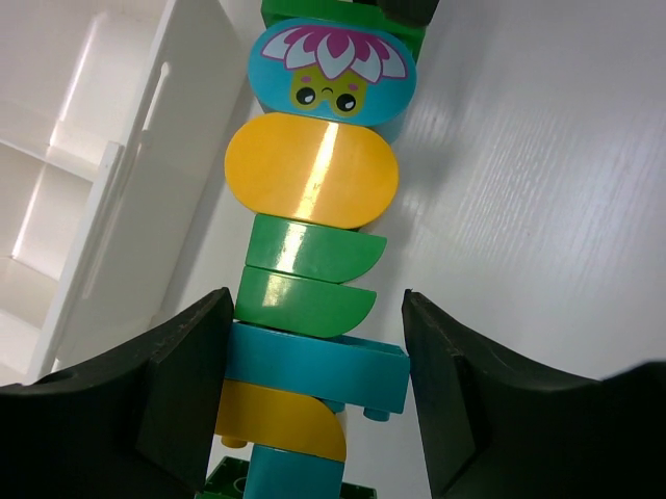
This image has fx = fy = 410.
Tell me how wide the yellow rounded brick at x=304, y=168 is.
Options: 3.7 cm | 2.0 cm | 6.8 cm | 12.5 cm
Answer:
3.7 cm
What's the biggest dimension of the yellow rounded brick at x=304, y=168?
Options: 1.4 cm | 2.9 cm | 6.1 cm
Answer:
6.1 cm
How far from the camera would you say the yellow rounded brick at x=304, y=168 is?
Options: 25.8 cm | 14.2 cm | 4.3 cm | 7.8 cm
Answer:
14.2 cm
